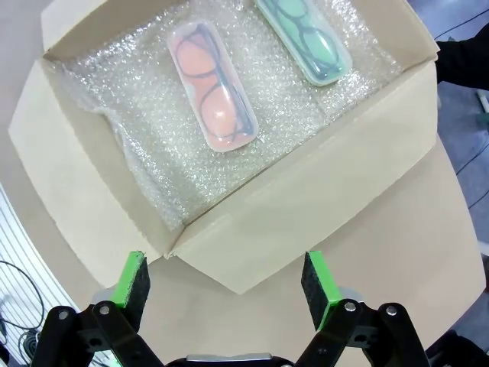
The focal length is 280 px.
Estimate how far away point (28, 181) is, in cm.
32.3
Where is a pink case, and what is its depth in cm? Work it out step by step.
Location: (212, 85)
Edges: (187, 96), (237, 75)
Apparent size = √((237 - 187)² + (96 - 75)²) = 54 px
Actual size ≈ 6.5 cm
Depth = focal length · actual size / apparent size = 280 · 6.5 / 54 = 33.7 cm
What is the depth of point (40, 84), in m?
0.21
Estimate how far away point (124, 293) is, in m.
0.10
